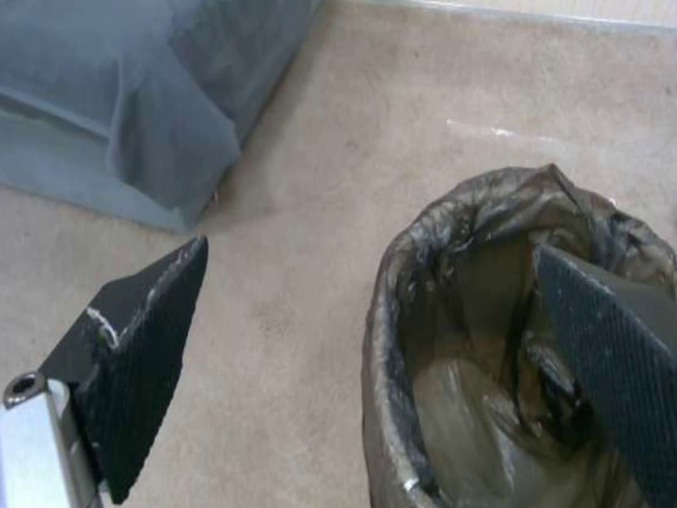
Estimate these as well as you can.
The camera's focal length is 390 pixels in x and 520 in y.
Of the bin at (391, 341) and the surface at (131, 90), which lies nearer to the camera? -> bin at (391, 341)
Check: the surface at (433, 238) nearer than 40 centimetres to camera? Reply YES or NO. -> YES
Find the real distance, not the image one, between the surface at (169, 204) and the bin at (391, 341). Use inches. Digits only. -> 17.1
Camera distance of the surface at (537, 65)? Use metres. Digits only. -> 0.937
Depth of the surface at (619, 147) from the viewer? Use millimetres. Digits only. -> 775
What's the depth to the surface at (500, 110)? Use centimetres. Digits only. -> 85.1
